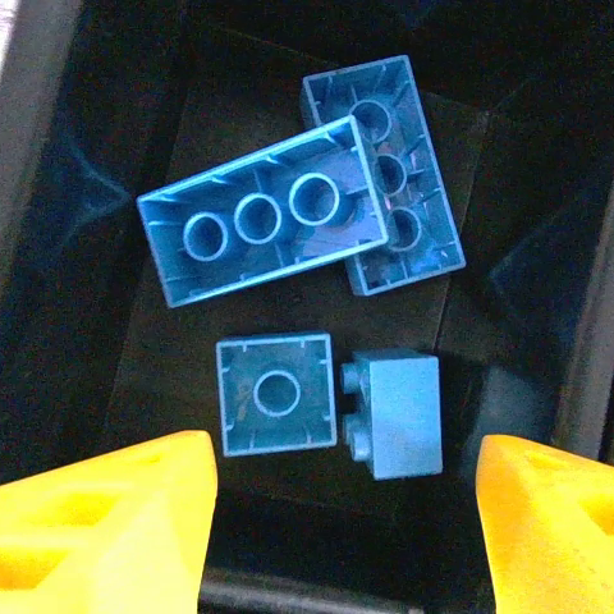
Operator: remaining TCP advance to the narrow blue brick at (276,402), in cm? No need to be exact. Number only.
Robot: 4
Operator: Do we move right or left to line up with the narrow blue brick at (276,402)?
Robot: left
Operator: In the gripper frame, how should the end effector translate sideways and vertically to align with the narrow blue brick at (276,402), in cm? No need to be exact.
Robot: left: 2; down: 2
